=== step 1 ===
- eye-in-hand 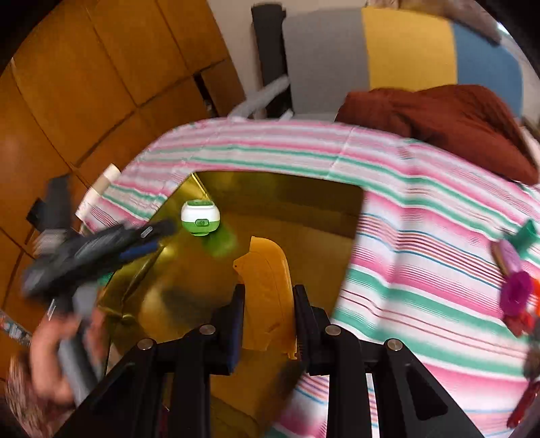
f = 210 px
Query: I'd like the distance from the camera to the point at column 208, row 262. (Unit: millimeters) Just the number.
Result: 252
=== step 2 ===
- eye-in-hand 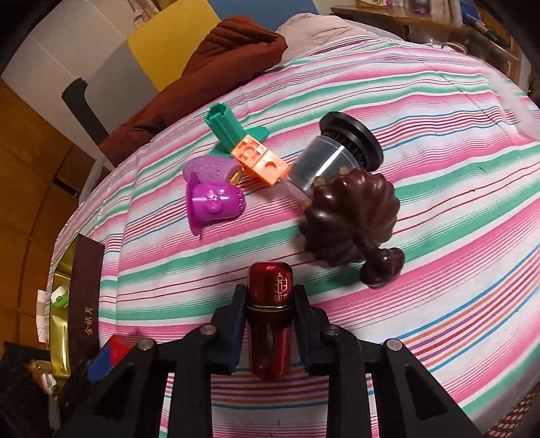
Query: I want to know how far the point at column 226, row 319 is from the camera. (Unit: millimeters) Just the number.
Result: 86
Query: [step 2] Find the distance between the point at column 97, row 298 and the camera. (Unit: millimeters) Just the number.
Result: 218
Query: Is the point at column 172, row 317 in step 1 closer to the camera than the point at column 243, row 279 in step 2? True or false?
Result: False.
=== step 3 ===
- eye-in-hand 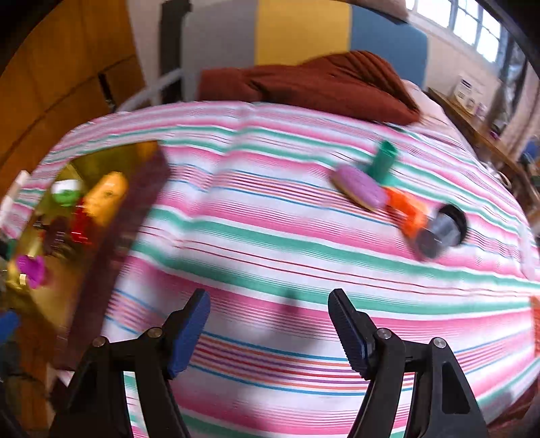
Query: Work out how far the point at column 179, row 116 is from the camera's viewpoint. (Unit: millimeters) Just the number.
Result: 331
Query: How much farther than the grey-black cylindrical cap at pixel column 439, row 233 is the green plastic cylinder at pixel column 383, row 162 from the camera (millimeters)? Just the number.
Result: 46
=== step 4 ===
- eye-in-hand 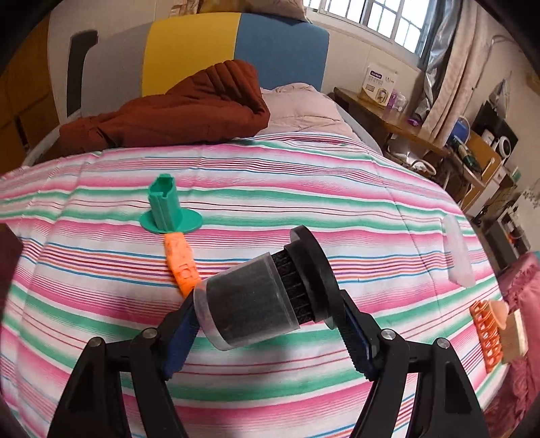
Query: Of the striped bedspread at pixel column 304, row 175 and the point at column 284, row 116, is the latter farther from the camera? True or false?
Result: True.
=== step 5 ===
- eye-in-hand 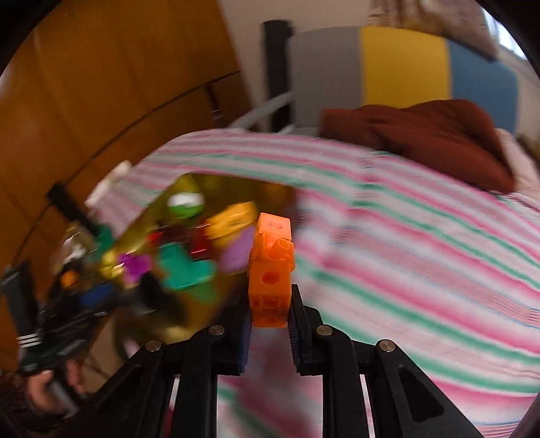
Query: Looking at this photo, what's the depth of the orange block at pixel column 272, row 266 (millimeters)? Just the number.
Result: 99
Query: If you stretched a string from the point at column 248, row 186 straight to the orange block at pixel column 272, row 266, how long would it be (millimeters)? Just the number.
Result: 239
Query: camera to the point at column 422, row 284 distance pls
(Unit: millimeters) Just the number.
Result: 187
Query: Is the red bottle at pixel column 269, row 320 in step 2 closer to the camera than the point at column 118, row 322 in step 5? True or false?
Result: True.
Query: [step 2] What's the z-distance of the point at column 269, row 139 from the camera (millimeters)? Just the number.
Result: 207
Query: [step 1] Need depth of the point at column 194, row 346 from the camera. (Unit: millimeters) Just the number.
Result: 64
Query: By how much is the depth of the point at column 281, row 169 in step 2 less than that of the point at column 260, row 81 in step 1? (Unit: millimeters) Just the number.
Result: 919
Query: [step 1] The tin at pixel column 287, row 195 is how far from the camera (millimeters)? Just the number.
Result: 260
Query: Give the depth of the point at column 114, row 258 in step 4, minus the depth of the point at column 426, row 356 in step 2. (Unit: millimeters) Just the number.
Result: 88
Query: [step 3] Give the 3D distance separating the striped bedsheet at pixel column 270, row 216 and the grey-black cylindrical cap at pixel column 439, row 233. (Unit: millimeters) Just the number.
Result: 179
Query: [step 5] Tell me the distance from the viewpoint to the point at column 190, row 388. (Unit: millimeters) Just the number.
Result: 47
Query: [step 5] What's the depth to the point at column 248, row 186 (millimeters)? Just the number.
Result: 317
